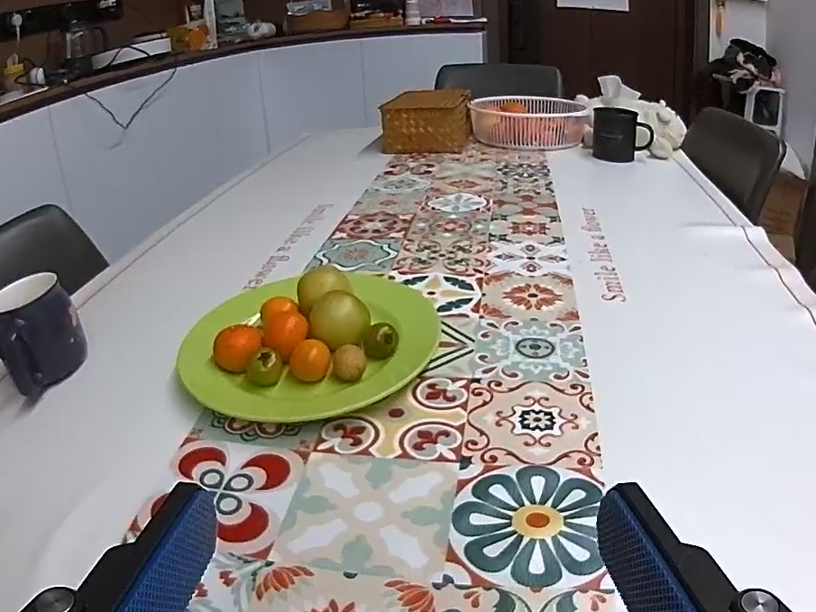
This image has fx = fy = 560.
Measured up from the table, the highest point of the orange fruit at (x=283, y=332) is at 1.6 in.
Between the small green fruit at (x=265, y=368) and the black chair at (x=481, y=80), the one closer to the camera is the small green fruit.
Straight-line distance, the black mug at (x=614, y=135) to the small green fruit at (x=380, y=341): 29.3 in.
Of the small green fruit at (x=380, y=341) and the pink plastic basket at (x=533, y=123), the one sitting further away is the pink plastic basket.
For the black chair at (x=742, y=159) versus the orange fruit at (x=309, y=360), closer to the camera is the orange fruit.
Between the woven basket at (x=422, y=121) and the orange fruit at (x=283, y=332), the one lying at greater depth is the woven basket.
